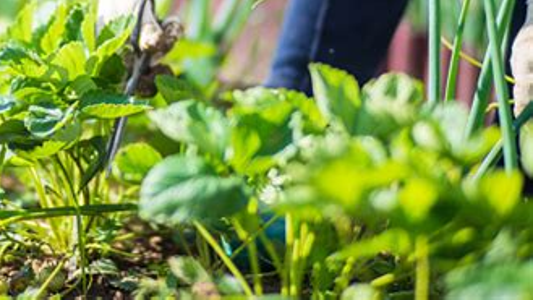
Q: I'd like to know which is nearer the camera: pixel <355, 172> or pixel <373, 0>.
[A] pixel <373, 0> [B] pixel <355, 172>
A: [B] pixel <355, 172>
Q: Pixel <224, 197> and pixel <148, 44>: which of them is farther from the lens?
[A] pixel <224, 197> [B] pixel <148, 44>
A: [B] pixel <148, 44>
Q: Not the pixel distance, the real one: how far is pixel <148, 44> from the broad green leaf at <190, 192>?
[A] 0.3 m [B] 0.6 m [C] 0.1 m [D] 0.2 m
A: [A] 0.3 m
